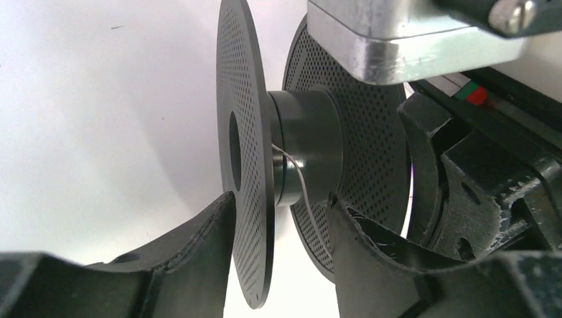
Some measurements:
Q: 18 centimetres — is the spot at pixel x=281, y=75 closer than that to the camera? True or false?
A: False.
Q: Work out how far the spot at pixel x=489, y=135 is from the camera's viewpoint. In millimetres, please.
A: 84 millimetres.
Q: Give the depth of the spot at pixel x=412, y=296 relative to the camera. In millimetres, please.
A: 49 millimetres.
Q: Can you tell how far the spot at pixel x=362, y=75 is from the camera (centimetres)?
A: 6.5 centimetres.
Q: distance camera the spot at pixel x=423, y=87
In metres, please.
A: 0.108 metres.
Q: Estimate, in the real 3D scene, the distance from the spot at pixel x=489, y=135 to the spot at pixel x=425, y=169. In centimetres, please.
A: 3.4 centimetres.
